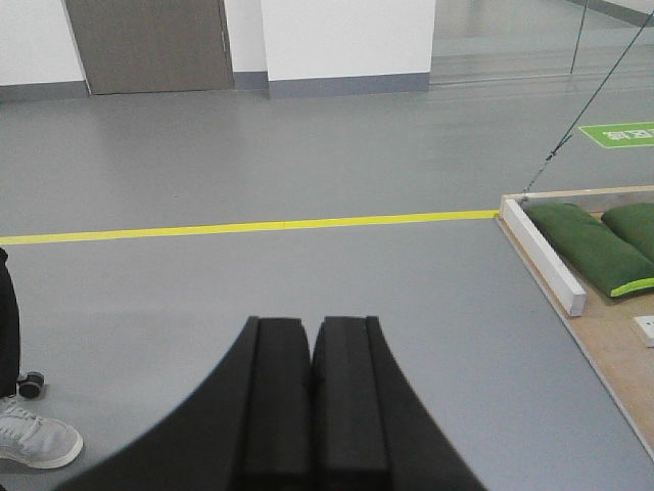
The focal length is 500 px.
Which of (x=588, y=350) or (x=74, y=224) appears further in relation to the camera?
(x=74, y=224)

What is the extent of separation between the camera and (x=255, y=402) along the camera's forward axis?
3.78 inches

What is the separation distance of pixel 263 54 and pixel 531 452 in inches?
106.76

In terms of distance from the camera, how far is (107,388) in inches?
49.08

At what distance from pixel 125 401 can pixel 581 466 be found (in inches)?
39.76

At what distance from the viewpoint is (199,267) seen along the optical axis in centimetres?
164.7

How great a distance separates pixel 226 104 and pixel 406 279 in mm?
1899

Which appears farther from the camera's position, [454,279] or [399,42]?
[399,42]

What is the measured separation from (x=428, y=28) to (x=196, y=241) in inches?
75.49

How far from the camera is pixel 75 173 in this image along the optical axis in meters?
2.326

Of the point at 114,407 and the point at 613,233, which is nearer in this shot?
the point at 114,407

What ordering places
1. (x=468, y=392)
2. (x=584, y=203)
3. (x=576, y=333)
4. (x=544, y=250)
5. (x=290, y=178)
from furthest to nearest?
(x=290, y=178) → (x=584, y=203) → (x=544, y=250) → (x=576, y=333) → (x=468, y=392)

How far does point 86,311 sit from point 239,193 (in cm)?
78.0

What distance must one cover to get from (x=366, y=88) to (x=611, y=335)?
6.941 feet

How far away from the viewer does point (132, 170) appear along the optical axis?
7.623ft

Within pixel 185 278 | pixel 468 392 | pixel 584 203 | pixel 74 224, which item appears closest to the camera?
pixel 468 392

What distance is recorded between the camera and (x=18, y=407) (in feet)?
3.603

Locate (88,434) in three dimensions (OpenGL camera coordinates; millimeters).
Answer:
(-508, -478, -1137)

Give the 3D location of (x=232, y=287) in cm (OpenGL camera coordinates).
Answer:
(-25.2, -20.4, -154.7)

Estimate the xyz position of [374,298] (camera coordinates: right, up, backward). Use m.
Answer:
(0.176, -0.224, -1.471)

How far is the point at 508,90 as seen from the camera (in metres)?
2.945

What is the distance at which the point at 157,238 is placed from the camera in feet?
5.936

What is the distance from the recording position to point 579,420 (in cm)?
109.1
